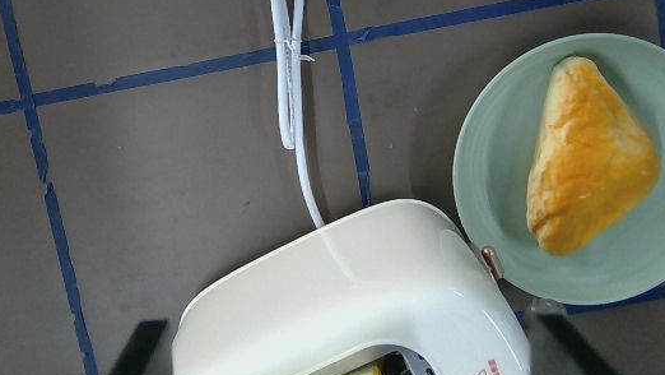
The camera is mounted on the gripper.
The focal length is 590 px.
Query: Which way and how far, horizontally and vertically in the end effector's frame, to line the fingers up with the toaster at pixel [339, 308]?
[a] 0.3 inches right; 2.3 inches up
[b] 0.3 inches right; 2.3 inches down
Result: b
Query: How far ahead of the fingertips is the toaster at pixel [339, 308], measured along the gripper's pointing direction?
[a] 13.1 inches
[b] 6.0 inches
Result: b
